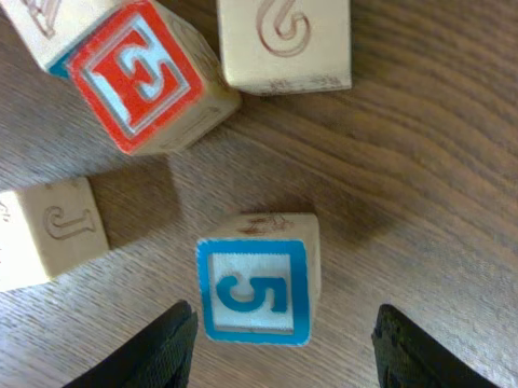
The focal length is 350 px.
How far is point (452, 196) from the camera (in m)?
0.108
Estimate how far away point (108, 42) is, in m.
0.089
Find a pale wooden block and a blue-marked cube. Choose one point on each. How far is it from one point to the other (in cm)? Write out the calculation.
Pale wooden block: at (28, 231), depth: about 10.4 cm
Blue-marked cube: at (258, 254), depth: about 9.1 cm
Offset in the image plane: about 7.0 cm
Depth offset = 10.4 - 9.1 = 1.3 cm
Distance = sqrt(offset in the image plane^2 + depth offset^2) = sqrt(7.0^2 + 1.3^2) = 7.1 cm
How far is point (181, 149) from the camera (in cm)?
11.8
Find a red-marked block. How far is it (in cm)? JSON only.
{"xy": [146, 73], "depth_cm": 8.8}
